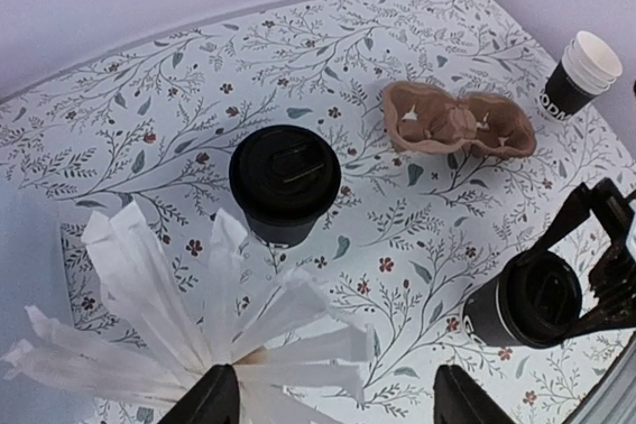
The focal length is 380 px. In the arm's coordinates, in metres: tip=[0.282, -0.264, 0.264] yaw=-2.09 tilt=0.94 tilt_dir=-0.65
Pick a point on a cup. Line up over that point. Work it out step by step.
Cup: pixel (530, 303)
Spot straight below the gripper: (284, 378)
Offset right in the picture ~ 0.181 m
Offset up in the picture ~ 0.050 m
Picture right, in the arm's axes = (cos(yaw), sin(yaw)) = (cos(-2.09), sin(-2.09)) = (-0.496, -0.868)
Picture up, in the arm's axes = (-sin(yaw), cos(yaw)) = (0.868, -0.496)
Move = offset right * picture right + offset up * picture up = 0.181 * (-0.496, -0.868) + 0.050 * (0.868, -0.496) = (-0.046, -0.182) m
Goal = tip + move = (0.282, -0.264) + (-0.046, -0.182) = (0.236, -0.446) m
Distance to move = sqrt((-0.046)**2 + (-0.182)**2) = 0.188 m
Lined up already (within 0.02 m)? 0.188 >= 0.02, so no
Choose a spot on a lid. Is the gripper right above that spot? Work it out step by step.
Lid: pixel (285, 173)
Spot straight below the gripper: (284, 378)
Offset right in the picture ~ -0.012 m
Offset up in the picture ~ 0.148 m
Picture right, in the arm's axes = (cos(yaw), sin(yaw)) = (cos(-2.09), sin(-2.09)) = (-0.496, -0.868)
Picture up, in the arm's axes = (-sin(yaw), cos(yaw)) = (0.868, -0.496)
Move = offset right * picture right + offset up * picture up = -0.012 * (-0.496, -0.868) + 0.148 * (0.868, -0.496) = (0.134, -0.063) m
Goal = tip + move = (0.282, -0.264) + (0.134, -0.063) = (0.416, -0.327) m
Distance to move = sqrt(0.134**2 + (-0.063)**2) = 0.148 m
Lined up (within 0.02 m)? 0.148 >= 0.02, so no
